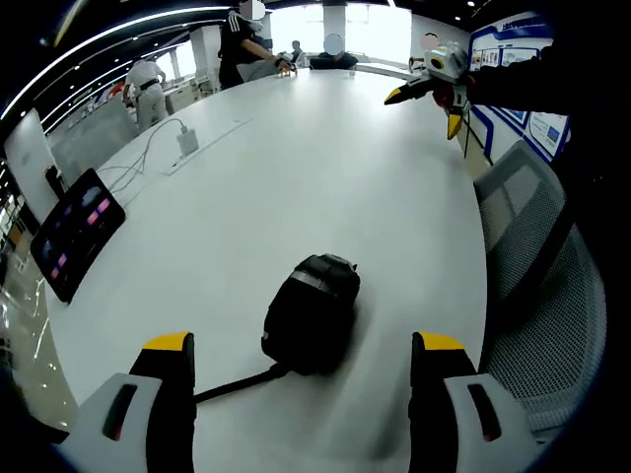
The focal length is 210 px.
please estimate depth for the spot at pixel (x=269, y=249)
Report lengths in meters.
0.238m

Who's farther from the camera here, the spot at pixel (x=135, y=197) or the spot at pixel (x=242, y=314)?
the spot at pixel (x=135, y=197)

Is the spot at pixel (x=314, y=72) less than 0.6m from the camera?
no

